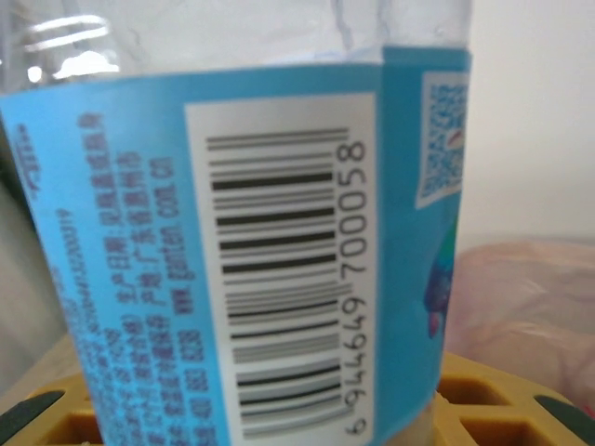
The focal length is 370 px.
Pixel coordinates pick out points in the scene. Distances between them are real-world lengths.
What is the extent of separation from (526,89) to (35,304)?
1.055 meters

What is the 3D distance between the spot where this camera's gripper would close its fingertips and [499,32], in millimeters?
461

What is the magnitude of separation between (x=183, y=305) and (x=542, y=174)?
0.550 m

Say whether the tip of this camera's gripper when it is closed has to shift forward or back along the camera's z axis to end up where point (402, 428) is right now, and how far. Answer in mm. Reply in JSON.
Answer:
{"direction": "back", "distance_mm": 35}

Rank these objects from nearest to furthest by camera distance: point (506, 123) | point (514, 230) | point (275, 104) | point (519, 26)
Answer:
point (275, 104)
point (519, 26)
point (506, 123)
point (514, 230)

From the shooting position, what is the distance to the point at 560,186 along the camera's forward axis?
0.476m

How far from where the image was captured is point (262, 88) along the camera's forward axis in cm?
4.2

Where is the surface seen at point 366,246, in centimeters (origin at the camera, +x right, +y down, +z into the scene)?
(1.0, 0.4, 5.0)

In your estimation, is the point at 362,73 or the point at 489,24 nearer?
the point at 362,73

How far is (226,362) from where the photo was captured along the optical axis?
0.162 feet

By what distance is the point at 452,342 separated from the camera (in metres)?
0.395

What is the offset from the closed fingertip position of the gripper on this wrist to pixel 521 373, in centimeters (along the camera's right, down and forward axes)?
(26.9, 14.8, 33.9)

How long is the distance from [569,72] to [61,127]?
519 mm

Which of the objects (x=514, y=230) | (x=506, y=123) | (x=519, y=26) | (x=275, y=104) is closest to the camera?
(x=275, y=104)

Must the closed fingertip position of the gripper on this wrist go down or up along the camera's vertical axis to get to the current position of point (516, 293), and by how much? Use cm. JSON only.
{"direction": "down", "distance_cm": 4.3}

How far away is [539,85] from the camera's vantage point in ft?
1.388

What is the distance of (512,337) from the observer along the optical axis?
16.35 inches

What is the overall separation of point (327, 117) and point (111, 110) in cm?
2.5

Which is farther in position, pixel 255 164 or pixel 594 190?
pixel 594 190

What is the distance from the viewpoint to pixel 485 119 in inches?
18.21

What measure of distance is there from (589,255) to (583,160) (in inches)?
7.01

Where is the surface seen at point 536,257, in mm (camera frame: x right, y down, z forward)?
(240, 37, 361)

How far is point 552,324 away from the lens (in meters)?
0.389

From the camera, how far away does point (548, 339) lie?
1.311 feet

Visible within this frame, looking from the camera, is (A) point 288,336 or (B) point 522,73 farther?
(B) point 522,73

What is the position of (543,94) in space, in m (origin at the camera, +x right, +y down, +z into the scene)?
(0.292, -0.149, 0.427)

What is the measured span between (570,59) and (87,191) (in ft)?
1.693
